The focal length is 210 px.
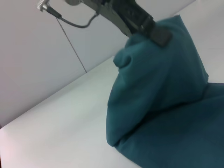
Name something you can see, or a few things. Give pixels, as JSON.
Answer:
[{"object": "cloth", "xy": [164, 94]}]

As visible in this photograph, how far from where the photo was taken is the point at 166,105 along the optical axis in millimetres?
400

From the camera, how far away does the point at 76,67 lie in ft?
3.12

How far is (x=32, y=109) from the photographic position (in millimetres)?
853

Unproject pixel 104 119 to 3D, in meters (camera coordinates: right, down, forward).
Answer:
(-0.023, 0.083, 0.508)

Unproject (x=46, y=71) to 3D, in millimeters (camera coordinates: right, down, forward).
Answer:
(-281, -54, 885)

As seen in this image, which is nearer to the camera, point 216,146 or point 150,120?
point 216,146

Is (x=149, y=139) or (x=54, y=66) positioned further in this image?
(x=54, y=66)

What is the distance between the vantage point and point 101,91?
67.9 centimetres

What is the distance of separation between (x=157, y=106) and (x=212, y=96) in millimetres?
97

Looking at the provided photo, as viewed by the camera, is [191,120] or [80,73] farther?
[80,73]

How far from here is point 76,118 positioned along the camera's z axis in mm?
589

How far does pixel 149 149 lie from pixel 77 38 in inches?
28.01

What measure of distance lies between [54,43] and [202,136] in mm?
733

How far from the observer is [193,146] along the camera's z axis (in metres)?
0.30

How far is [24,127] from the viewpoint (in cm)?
71.7

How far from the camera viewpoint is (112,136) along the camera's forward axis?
38.1 centimetres

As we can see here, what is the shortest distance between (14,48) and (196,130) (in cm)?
73.2
